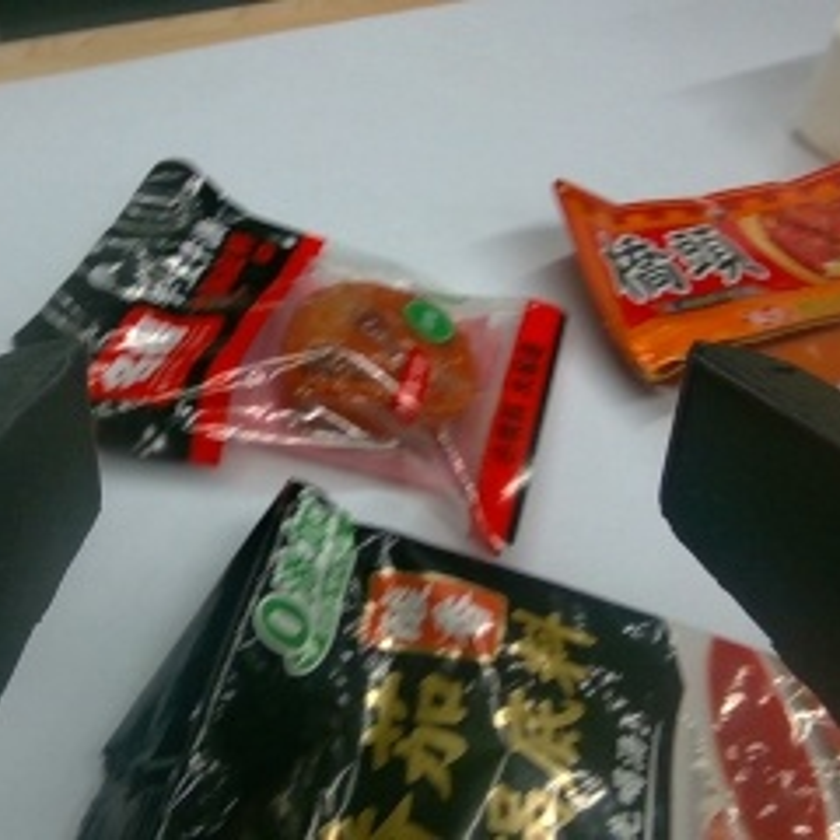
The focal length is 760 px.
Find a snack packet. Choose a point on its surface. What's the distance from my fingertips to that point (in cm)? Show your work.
Where the fingertips would meet: at (369, 387), depth ≈ 10.8 cm
Snack packet: at (271, 341), depth ≈ 22.6 cm
Ahead = object depth - fingertip depth = 22.6 - 10.8 = 11.8 cm
Right of the fingertips ≈ -2.4 cm
Down from the fingertips ≈ -1.9 cm
Distance = √(ahead² + right² + down²) = √(11.8² + (-2.4)² + (-1.9)²) = 12.2 cm
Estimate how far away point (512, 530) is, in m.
0.197
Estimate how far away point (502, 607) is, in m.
0.168
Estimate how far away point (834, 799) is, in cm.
15.0
